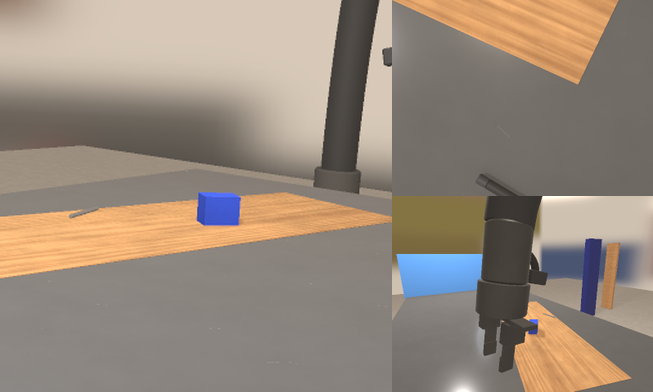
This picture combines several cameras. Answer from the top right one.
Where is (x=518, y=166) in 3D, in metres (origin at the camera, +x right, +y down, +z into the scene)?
(-0.003, 0.059, 0.234)

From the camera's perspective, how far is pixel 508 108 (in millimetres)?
226

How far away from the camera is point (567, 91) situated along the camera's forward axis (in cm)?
21.9

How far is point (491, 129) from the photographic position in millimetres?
231

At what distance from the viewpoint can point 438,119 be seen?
23.4 cm

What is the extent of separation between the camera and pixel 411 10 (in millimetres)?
221

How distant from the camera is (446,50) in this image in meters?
0.224

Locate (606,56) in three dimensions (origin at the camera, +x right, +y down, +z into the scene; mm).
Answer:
(65, -32, 211)

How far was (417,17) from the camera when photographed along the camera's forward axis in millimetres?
222

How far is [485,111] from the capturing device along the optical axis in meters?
0.229

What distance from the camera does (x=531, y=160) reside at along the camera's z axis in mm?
232
